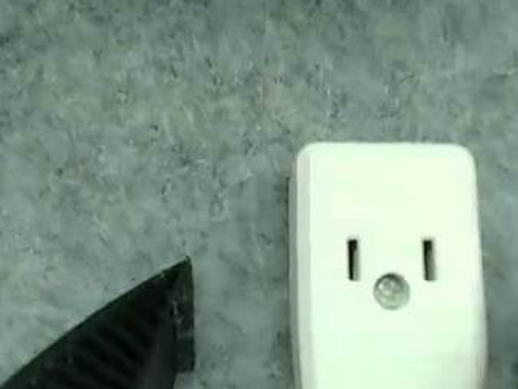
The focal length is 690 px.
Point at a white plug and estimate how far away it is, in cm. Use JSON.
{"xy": [388, 293], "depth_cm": 11.6}
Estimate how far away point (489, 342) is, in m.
0.124
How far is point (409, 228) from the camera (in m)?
0.116
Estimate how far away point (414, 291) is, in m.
0.114
